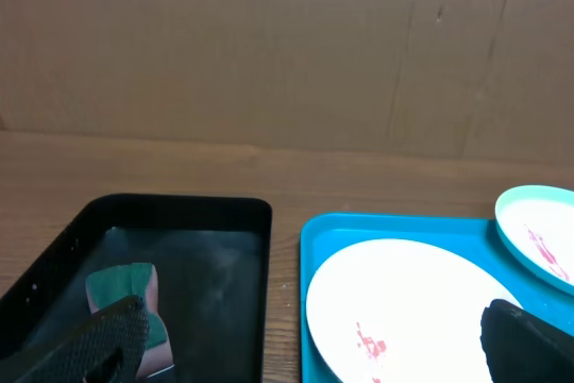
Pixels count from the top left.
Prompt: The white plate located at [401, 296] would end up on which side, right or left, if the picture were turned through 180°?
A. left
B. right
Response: A

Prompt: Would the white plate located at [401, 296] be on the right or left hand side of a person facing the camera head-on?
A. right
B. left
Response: B

